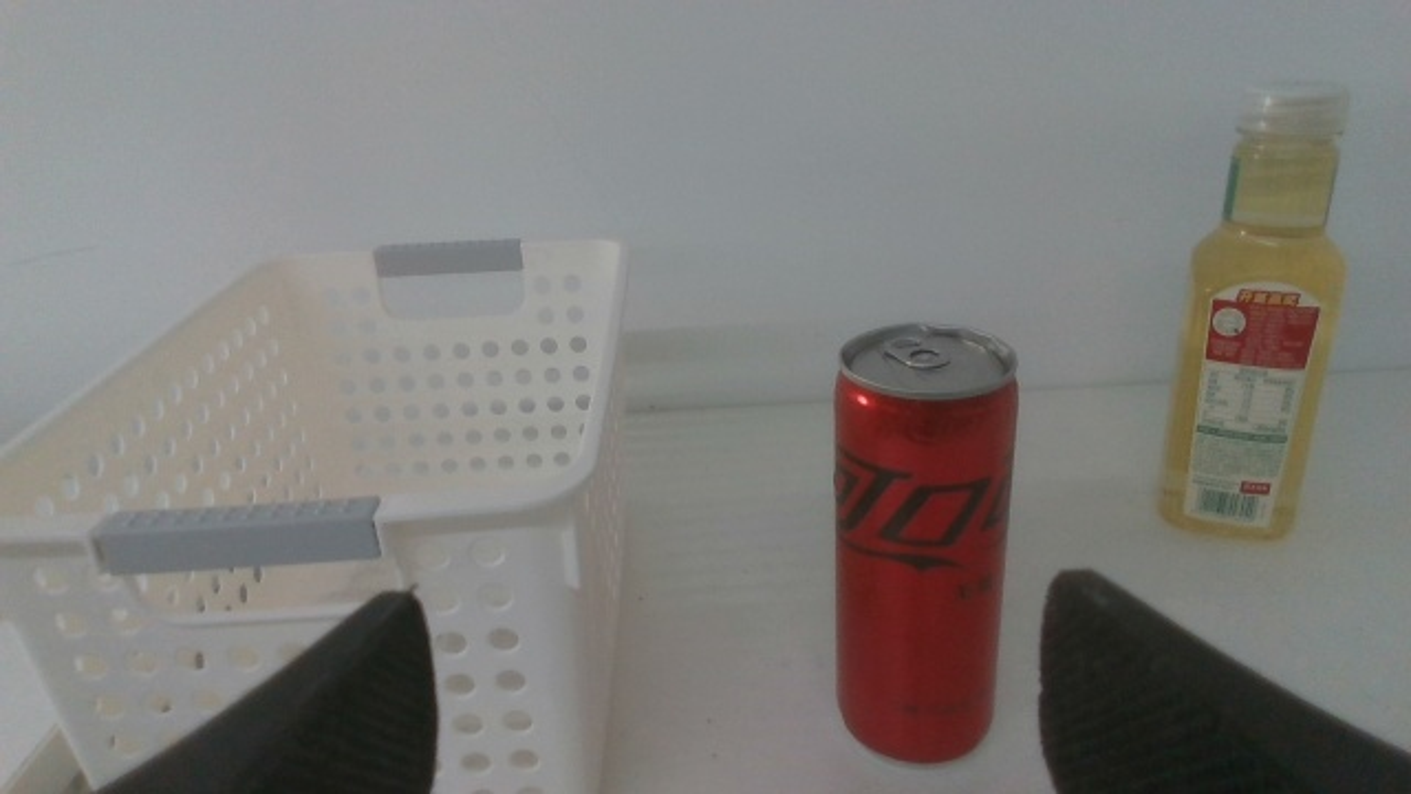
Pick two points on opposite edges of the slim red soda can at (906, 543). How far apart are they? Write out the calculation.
Physical size: about 5.2 cm
Opposite edges: (836, 543), (1004, 543)
Apparent size = 1004 - 836 = 168 px
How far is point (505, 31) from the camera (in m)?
0.53
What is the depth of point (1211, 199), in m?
0.59
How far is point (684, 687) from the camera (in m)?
0.41
